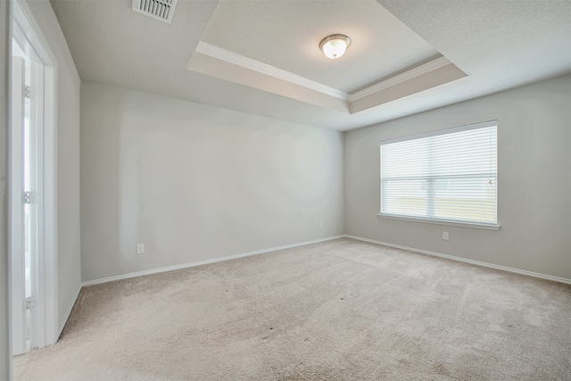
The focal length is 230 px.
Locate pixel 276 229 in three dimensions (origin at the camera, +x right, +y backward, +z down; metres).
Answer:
(-0.17, -4.21, 0.71)

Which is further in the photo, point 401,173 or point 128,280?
point 401,173

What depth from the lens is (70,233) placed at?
2121 mm

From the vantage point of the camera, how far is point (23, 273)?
1.53m

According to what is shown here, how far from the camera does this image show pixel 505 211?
316cm

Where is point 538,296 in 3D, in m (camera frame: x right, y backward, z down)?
(2.57, -2.38, 1.08)

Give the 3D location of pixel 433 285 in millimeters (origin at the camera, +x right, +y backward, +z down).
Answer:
(1682, -2670, 1077)

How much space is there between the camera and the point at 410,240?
4.15m

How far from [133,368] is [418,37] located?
3660 mm

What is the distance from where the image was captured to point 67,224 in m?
2.02

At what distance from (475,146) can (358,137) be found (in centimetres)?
207

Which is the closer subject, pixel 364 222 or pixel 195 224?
pixel 195 224

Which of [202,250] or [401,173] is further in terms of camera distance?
[401,173]

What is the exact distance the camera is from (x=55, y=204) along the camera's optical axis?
1675 mm

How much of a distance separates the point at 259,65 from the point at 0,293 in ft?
9.59

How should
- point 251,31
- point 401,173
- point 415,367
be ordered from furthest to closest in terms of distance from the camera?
1. point 401,173
2. point 251,31
3. point 415,367

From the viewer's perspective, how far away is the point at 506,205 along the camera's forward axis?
3.15m

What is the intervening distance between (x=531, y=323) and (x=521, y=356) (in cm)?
59

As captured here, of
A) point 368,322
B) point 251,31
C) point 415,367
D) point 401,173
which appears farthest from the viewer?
point 401,173

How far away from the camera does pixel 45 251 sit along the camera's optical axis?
1.63 meters

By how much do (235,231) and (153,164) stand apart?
151 centimetres

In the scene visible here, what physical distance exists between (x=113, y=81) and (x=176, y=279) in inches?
96.3

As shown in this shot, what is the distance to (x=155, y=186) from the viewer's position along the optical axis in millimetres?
3080
